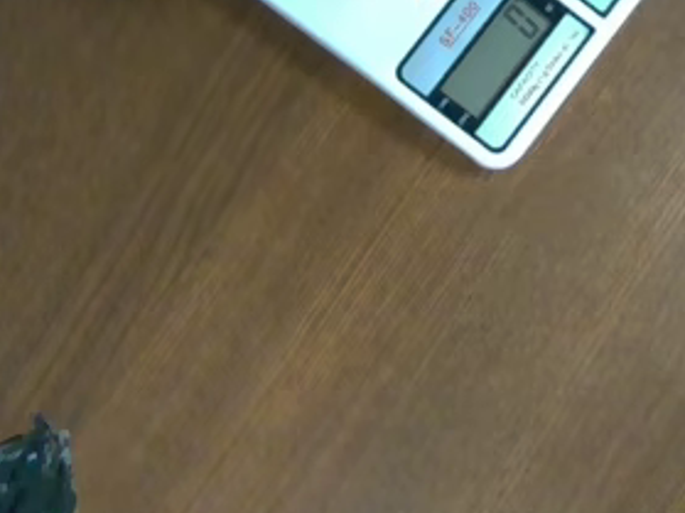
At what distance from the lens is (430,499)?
337 mm

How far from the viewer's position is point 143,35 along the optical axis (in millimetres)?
365

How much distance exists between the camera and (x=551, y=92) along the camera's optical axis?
0.32m

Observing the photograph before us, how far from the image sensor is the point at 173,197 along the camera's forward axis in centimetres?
36.0

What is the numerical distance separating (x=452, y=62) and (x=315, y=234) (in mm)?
94

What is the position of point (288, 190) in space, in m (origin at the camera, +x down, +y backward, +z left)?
(-0.029, -0.351, 0.022)

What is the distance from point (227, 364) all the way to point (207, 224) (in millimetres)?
61

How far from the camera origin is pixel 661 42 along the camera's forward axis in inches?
12.87

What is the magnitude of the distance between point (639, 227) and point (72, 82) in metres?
0.26

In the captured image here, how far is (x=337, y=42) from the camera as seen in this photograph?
32.7 cm

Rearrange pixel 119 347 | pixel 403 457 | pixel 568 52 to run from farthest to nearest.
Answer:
pixel 119 347 → pixel 403 457 → pixel 568 52

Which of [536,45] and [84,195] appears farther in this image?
[84,195]

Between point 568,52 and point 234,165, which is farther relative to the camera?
point 234,165

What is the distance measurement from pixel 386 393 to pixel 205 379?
78 millimetres

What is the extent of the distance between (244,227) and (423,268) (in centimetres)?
8.0

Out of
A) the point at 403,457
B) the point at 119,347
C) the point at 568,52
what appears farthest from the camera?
the point at 119,347

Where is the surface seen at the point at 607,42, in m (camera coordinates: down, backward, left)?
(-0.093, -0.330, -0.115)

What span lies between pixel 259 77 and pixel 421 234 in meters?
0.10

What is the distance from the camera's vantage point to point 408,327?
1.118 feet

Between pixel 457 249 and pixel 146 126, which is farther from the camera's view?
pixel 146 126

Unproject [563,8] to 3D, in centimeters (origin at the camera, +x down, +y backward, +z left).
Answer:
(-10.3, -31.8, -9.2)

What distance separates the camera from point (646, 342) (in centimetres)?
32.4

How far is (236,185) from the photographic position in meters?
0.35
